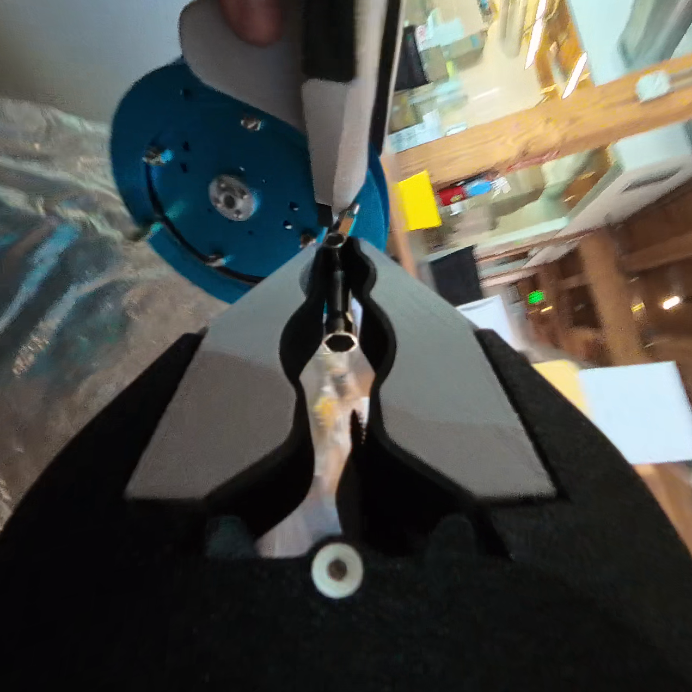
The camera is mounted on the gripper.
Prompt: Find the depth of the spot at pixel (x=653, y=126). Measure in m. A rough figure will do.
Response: I'd estimate 2.40 meters.

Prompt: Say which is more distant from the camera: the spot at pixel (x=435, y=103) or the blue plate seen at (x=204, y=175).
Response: I think the spot at pixel (x=435, y=103).

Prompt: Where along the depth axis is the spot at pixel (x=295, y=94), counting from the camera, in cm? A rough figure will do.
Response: Somewhere near 12 centimeters.

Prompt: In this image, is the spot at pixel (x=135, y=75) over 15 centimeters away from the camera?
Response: yep

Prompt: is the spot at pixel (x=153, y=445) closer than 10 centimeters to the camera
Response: yep

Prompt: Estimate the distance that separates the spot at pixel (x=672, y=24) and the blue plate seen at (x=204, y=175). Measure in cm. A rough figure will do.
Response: ~394 centimeters

